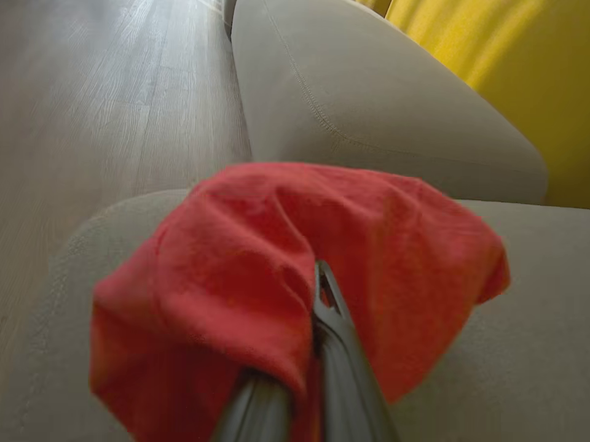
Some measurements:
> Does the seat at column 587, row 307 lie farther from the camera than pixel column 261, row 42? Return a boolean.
False
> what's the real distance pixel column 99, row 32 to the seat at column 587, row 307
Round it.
164 centimeters
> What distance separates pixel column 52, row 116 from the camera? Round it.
81 centimeters
